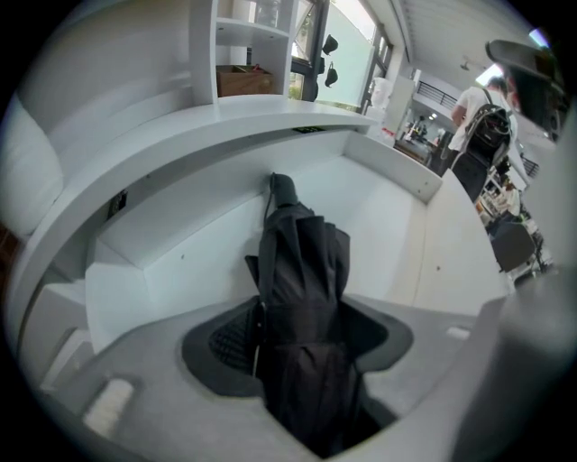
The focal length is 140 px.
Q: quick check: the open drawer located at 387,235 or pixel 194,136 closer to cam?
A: Pixel 194,136, by the look of it.
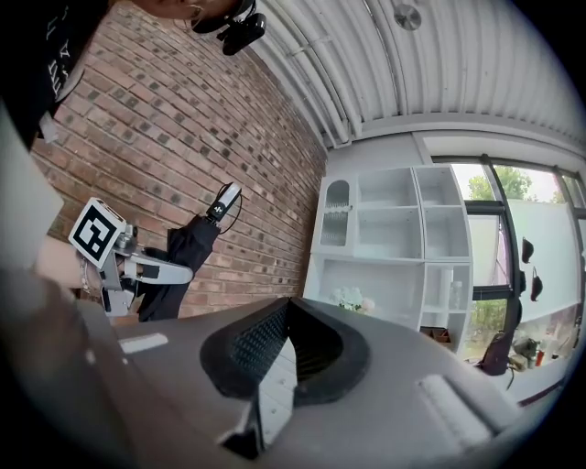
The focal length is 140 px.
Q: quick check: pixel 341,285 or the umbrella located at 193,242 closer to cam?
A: The umbrella located at 193,242, by the look of it.
